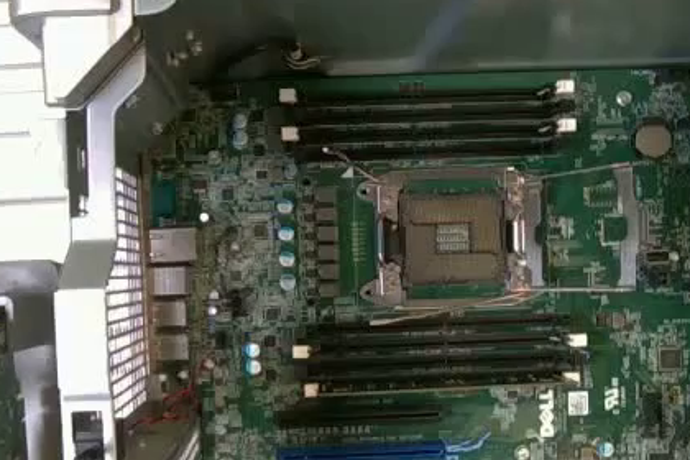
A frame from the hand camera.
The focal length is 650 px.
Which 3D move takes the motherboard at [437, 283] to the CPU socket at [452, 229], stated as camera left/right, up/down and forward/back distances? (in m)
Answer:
right 0.008, up 0.030, forward 0.001
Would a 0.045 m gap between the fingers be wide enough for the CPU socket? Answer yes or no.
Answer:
No.
